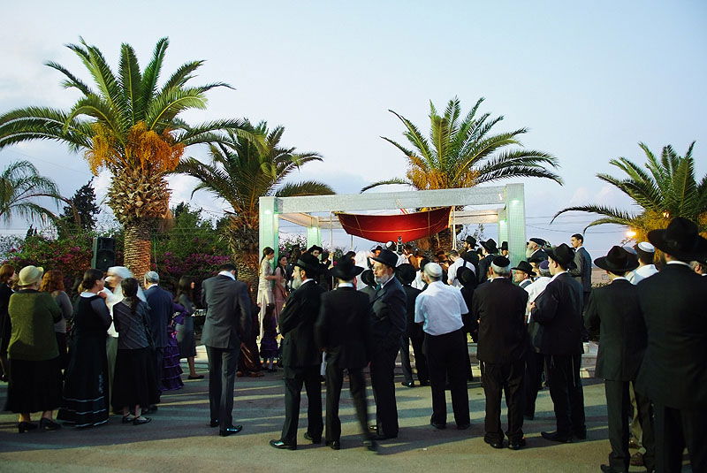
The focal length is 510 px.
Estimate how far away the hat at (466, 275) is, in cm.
710.0
